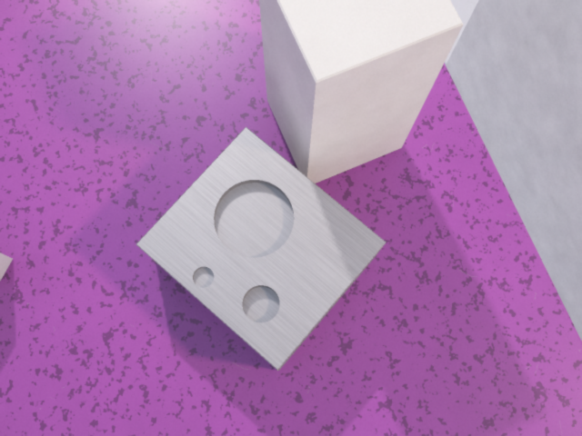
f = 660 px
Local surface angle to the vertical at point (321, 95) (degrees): 0
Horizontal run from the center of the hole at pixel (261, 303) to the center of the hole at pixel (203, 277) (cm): 3.5
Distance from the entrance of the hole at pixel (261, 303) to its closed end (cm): 0.6
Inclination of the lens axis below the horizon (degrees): 77
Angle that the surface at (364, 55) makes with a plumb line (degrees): 89
